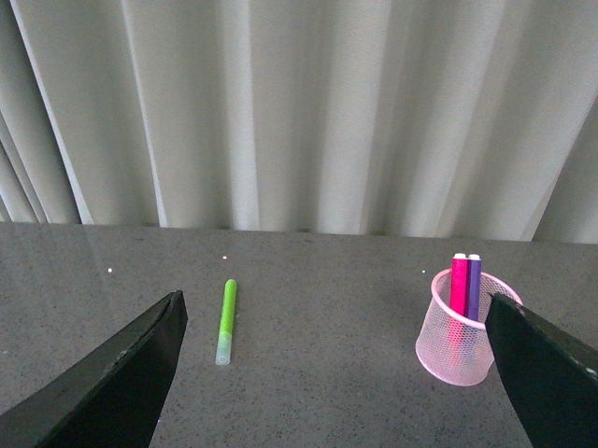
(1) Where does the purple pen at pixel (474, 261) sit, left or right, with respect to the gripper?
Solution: right
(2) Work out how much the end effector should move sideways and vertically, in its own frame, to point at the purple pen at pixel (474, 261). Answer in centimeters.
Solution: right 17, then down 15
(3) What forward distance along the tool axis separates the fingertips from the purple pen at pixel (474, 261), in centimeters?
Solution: 24
